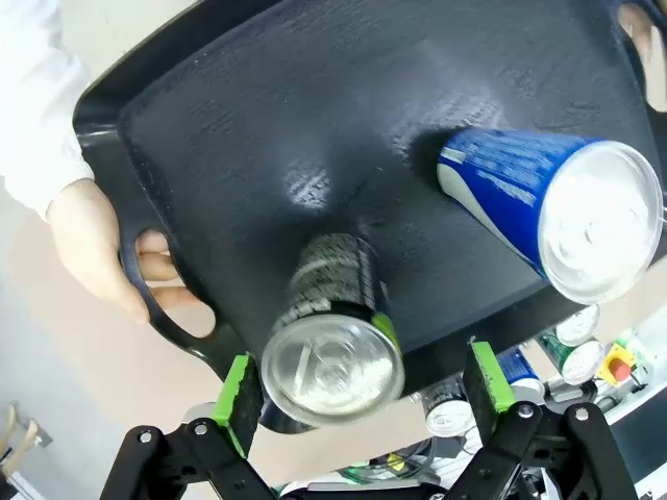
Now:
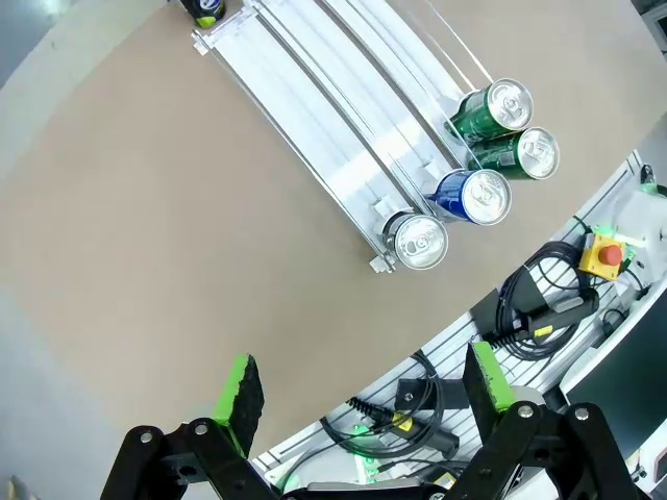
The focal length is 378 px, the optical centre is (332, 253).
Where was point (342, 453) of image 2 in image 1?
[338, 477]
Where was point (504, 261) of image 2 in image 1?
hidden
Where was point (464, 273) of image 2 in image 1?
hidden
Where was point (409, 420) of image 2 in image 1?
[402, 463]
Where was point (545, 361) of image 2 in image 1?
hidden
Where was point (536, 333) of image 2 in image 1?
hidden
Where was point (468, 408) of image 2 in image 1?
[455, 458]
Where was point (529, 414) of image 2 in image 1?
on the gripper
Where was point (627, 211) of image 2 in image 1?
[650, 322]
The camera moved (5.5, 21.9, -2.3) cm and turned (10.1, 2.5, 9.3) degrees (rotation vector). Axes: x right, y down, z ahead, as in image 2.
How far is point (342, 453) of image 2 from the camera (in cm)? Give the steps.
Same point in image 1: (338, 477)
Lens distortion: too large to triangulate
Estimated depth ≈ 65.4 cm
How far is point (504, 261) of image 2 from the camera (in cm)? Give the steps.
Same point in image 1: hidden, so can't triangulate
Estimated depth ≈ 48.4 cm
